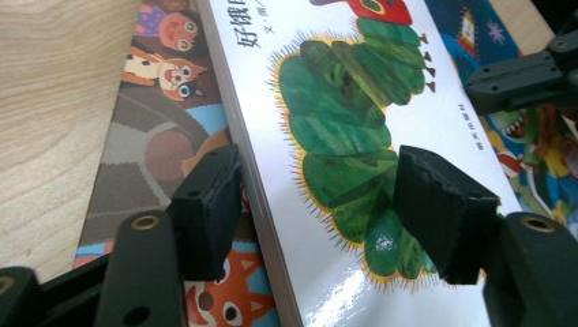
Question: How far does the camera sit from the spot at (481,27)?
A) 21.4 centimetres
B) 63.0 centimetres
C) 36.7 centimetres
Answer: A)

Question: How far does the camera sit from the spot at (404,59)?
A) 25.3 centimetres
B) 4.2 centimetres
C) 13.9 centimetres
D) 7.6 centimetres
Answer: C)

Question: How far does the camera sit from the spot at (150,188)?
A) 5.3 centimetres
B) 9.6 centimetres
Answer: B)

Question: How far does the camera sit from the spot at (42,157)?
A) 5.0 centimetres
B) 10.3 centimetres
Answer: B)

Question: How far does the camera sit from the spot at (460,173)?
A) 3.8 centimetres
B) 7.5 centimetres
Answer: B)

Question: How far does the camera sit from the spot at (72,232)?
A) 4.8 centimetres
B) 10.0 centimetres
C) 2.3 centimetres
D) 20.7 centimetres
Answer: B)

